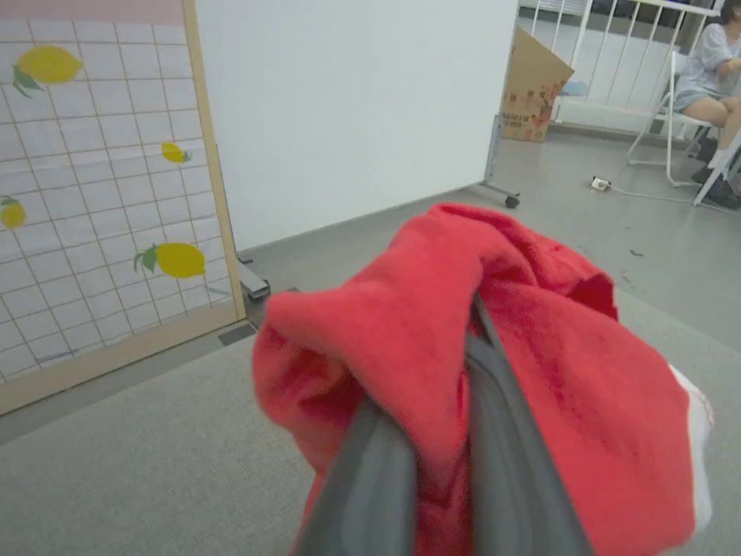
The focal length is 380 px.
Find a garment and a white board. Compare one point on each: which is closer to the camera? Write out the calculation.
Garment: at (701, 83), depth ≈ 219.9 cm
White board: at (354, 83), depth ≈ 104.6 cm
Comparison: 104.6 < 219.9
Closer: white board
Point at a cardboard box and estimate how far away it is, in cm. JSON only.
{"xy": [539, 74], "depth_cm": 257.6}
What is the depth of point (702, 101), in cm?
216.1
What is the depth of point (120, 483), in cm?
24.8
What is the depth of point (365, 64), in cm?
104.5
